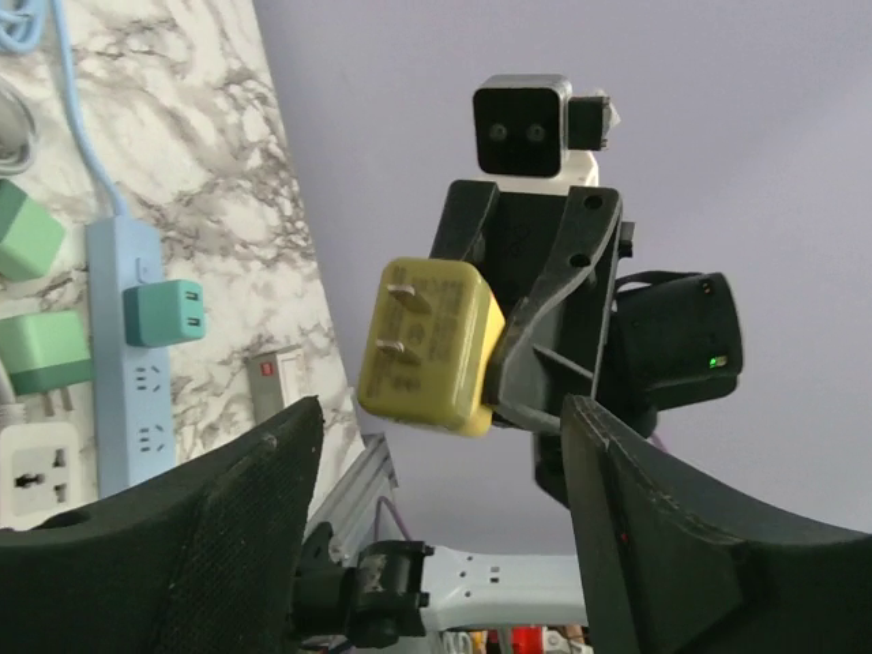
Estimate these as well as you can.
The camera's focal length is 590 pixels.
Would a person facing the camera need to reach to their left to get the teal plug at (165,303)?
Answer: No
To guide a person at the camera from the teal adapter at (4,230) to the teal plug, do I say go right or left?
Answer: Right
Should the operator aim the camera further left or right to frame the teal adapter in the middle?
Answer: Left
